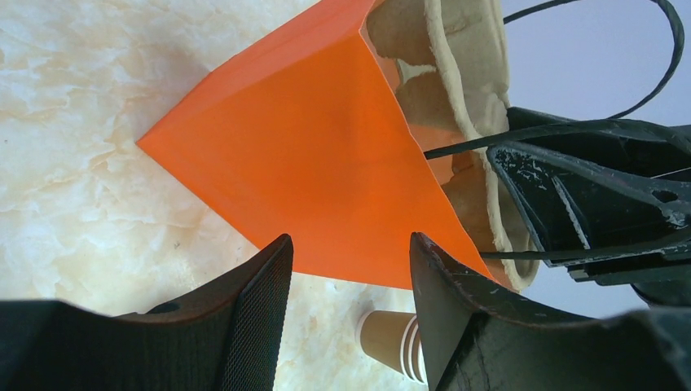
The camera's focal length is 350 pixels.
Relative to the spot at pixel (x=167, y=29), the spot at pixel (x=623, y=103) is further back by 235 mm.
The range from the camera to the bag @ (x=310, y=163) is 228 mm.
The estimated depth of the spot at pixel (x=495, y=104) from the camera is 208 mm.
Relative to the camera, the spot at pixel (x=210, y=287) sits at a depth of 89 mm.
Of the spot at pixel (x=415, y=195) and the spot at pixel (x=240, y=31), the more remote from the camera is the spot at pixel (x=240, y=31).
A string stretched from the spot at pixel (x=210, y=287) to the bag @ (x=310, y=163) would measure 147 mm.
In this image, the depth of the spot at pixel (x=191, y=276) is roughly 347 mm.
